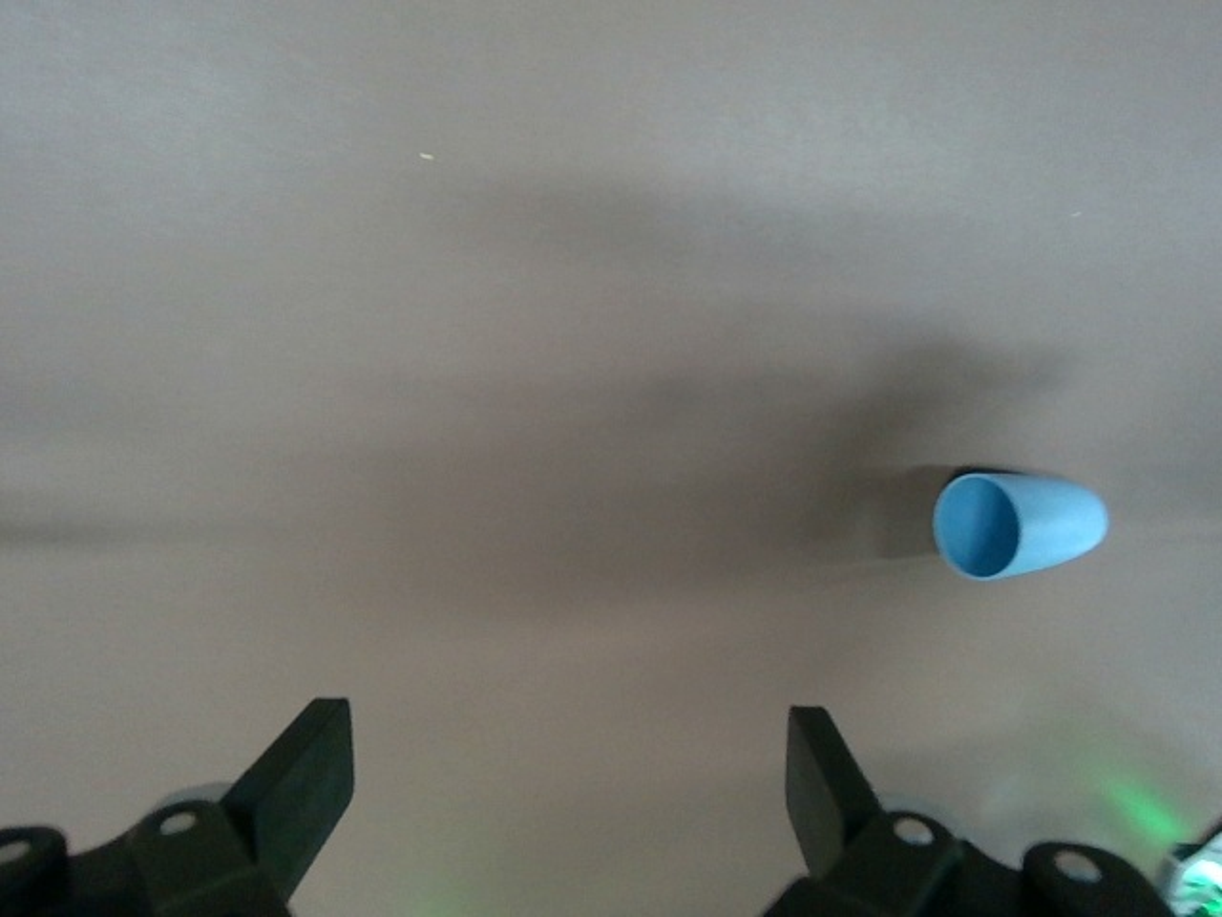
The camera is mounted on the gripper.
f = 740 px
- the cup at pixel (990, 543) real-world length: 128 mm
- the cup at pixel (990, 543) depth estimate: 569 mm
- the cup at pixel (990, 543) width across: 71 mm
